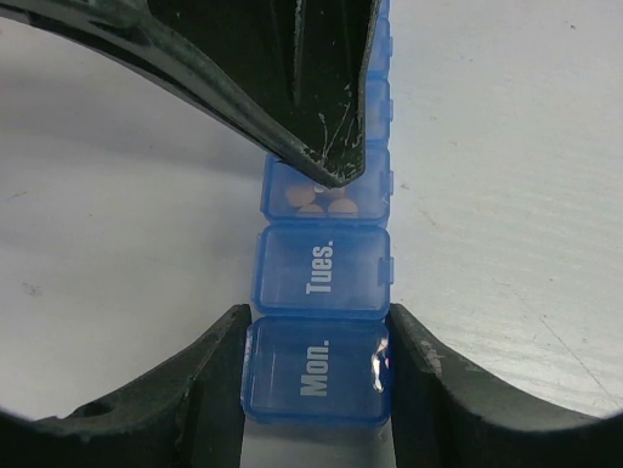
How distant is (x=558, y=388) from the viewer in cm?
14.2

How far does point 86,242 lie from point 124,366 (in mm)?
48

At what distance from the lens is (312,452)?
5.40 inches

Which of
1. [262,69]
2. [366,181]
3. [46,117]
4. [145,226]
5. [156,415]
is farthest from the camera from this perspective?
[46,117]

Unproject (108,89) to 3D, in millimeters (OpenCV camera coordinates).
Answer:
(-83, -59, 198)

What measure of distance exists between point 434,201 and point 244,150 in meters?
0.073

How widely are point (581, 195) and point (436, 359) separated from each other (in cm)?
11.0

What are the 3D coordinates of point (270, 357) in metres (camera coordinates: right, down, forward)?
(-0.011, 0.033, 0.125)

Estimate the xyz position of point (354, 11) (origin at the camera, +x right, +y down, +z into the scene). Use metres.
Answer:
(0.010, -0.050, 0.108)

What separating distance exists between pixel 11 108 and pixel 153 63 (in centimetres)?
14.9

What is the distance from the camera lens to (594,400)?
140mm

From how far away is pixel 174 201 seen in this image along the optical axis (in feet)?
0.573

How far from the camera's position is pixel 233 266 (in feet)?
0.534

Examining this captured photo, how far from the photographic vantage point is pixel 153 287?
0.161 meters

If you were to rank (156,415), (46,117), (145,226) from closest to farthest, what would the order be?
(156,415)
(145,226)
(46,117)

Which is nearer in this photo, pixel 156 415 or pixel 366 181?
pixel 156 415

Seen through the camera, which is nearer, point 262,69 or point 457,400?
point 457,400

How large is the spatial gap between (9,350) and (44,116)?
9.4 cm

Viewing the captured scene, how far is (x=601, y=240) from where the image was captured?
0.530ft

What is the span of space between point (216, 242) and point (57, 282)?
0.056m

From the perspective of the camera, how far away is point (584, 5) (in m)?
0.208

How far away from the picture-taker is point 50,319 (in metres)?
0.158

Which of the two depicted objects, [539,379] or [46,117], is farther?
[46,117]
